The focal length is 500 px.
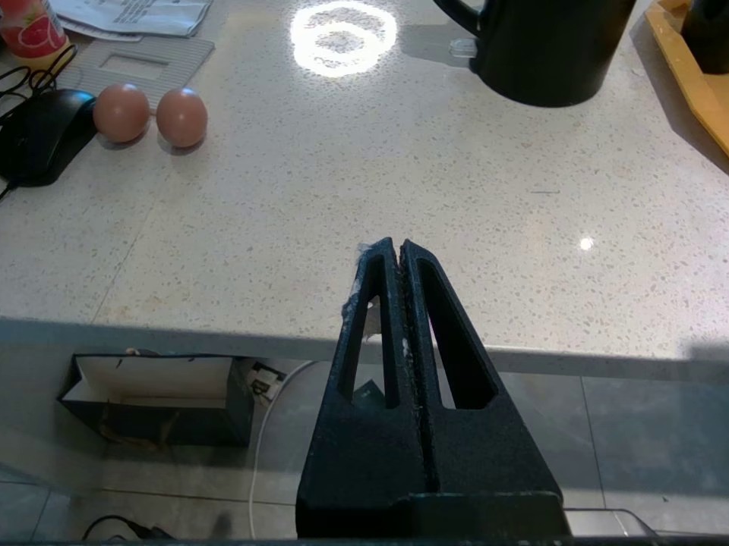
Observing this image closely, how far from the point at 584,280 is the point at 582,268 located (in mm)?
11

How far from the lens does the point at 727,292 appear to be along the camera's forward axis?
38.1 centimetres

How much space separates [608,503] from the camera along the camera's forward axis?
1.119 meters

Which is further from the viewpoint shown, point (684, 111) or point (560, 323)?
point (684, 111)

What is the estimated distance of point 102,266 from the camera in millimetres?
388

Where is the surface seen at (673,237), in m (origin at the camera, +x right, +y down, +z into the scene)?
(0.256, -0.029, 0.410)

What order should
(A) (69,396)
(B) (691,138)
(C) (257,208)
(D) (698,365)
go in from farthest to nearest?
(A) (69,396) → (B) (691,138) → (C) (257,208) → (D) (698,365)

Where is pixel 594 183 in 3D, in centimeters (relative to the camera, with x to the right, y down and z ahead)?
(20.6, -8.1, 44.2)

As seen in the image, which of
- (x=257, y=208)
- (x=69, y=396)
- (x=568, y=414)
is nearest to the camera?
(x=257, y=208)

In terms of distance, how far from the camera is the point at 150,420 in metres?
1.040

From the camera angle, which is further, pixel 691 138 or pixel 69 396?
pixel 69 396

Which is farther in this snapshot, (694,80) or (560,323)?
(694,80)

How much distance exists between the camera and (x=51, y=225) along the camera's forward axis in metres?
0.410

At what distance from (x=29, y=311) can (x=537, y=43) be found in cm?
49.2

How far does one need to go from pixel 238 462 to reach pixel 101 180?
91.0cm

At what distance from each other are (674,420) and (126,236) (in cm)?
134.2

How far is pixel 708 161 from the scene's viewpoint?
0.461m

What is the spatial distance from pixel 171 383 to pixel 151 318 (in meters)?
0.697

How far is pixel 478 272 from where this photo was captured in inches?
15.25

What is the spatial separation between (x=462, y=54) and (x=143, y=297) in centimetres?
42.5

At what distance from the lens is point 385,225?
41.2 centimetres

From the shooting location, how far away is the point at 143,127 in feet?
1.512

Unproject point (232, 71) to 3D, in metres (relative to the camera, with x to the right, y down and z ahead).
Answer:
(-0.142, -0.217, 0.521)
